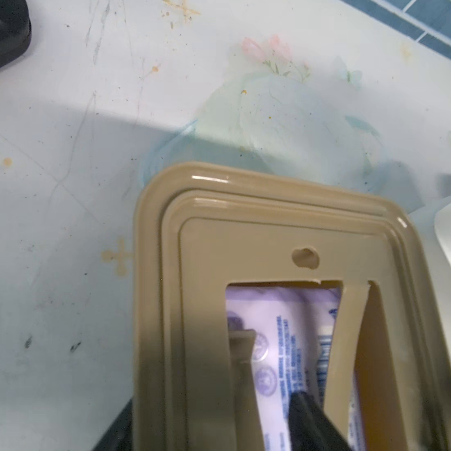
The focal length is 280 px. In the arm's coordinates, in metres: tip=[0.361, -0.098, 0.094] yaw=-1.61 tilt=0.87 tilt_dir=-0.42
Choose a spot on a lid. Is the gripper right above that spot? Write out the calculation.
Lid: pixel (227, 227)
Going straight down, the gripper lands at: (165, 372)
Error right in the picture ≈ -0.006 m, after correcting for the viewing angle (in raw pixels, the point is right of the landing spot)
Error up in the picture ≈ 0.051 m
Picture right, in the arm's axes = (cos(yaw), sin(yaw)) = (cos(-1.61), sin(-1.61)) = (-0.039, -0.999)
Picture up, in the arm's axes = (-sin(yaw), cos(yaw)) = (0.999, -0.039)
Move = error right × picture right + error up × picture up = -0.006 × (-0.039, -0.999) + 0.051 × (0.999, -0.039) = (0.051, 0.004) m
Goal = tip + move = (0.361, -0.098) + (0.051, 0.004) = (0.412, -0.094) m
Distance to move = √(0.051² + 0.004²) = 0.051 m
Lined up (within 0.02 m)? 0.051 ≥ 0.02, so no
